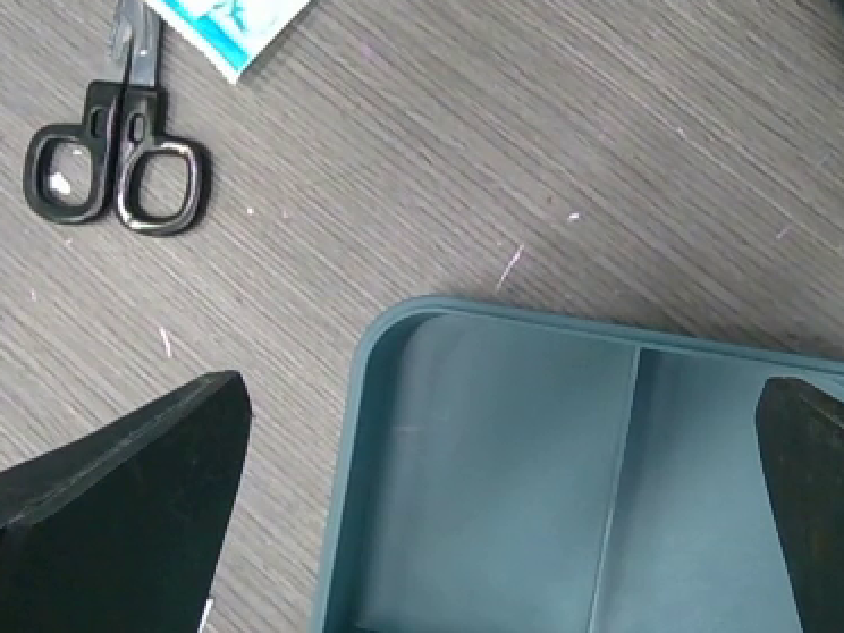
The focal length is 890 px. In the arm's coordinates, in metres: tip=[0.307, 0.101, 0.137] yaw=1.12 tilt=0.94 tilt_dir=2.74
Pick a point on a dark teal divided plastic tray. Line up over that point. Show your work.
Dark teal divided plastic tray: at (556, 631)
Going straight down, the gripper lands at: (537, 375)
Offset right in the image ≈ 0.005 m
Offset up in the image ≈ -0.079 m
Image right, in the arm's axes = (cos(yaw), sin(yaw)) = (cos(1.12), sin(1.12)) = (0.436, 0.900)
Image up, in the arm's axes = (-sin(yaw), cos(yaw)) = (-0.900, 0.436)
Move = offset right × image right + offset up × image up = 0.005 × (0.436, 0.900) + (-0.079) × (-0.900, 0.436) = (0.073, -0.030) m
Target = tip + move = (0.307, 0.101) + (0.073, -0.030) = (0.380, 0.071) m
Distance to move = √(0.073² + (-0.030)²) = 0.079 m
Lined up already (within 0.02 m)? 0.079 ≥ 0.02, so no
